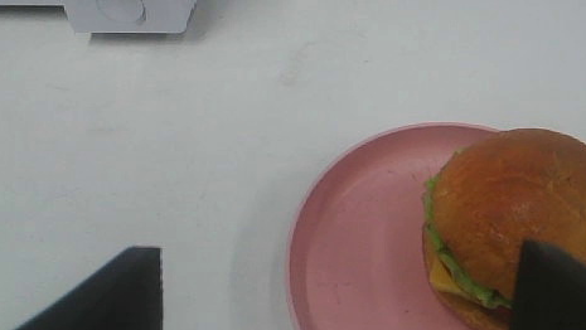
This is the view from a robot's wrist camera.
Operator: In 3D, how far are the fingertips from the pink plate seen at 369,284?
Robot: roughly 266 millimeters
